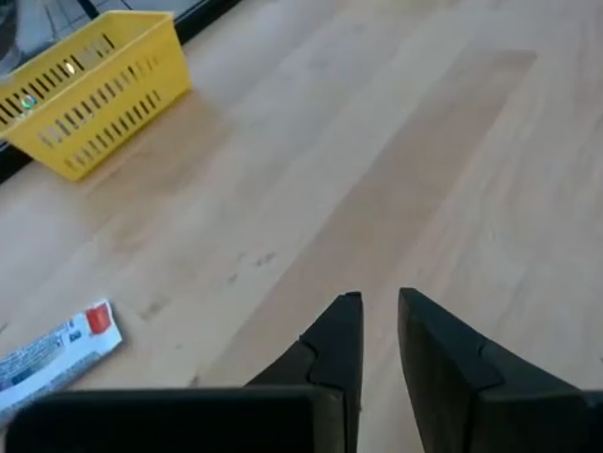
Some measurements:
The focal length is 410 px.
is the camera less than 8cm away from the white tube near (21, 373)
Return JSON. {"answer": false}
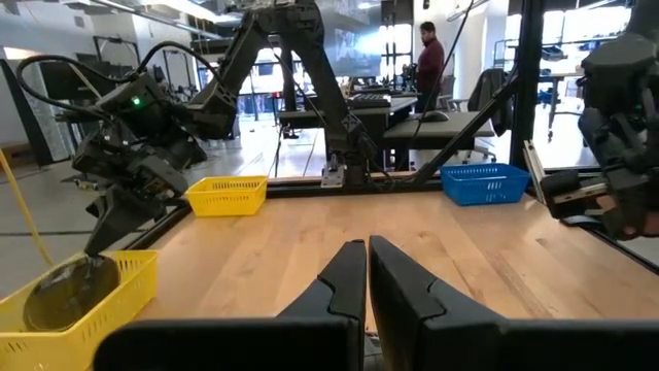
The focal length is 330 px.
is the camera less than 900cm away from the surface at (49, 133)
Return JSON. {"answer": true}
